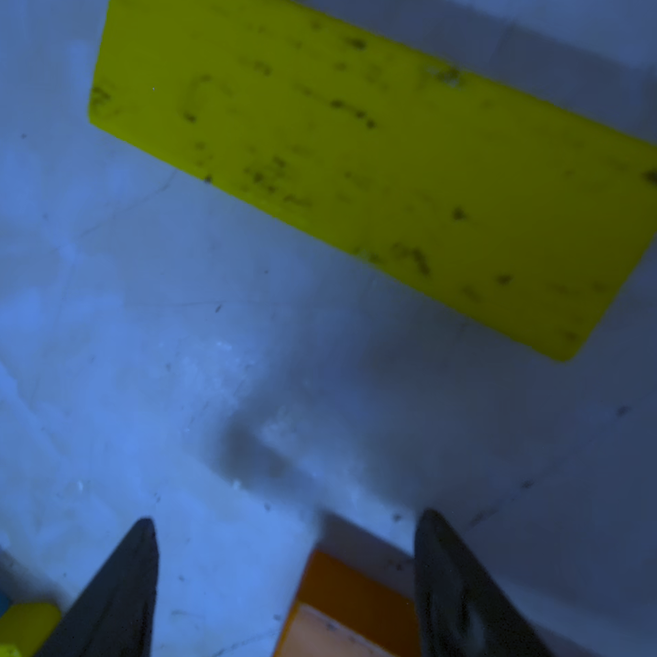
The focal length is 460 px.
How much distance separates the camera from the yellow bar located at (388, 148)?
roughly 0.071 meters
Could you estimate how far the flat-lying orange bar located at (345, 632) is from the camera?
roughly 0.093 meters
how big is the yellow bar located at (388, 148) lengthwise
roughly 0.091 meters
